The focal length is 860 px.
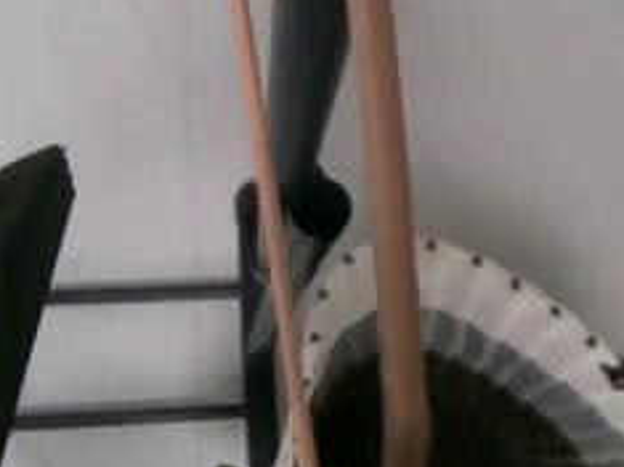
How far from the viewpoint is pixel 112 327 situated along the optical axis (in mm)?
1039

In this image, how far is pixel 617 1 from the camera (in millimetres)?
1176

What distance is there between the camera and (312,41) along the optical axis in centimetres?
21.6

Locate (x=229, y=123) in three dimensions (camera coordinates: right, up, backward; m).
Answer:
(-0.104, 0.143, -1.097)

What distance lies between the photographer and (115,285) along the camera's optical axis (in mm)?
1047

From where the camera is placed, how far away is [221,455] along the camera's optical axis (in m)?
1.023

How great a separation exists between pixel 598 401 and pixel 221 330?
0.480 meters

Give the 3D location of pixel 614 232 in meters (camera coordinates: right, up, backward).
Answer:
(0.393, 0.003, -1.104)

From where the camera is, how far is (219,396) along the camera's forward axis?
1034mm

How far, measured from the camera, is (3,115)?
1.076 metres

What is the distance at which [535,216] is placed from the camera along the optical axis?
110.0 centimetres

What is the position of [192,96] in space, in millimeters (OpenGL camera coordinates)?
(-153, 178, -1101)

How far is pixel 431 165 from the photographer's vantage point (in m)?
1.109

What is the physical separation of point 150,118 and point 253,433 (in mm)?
412
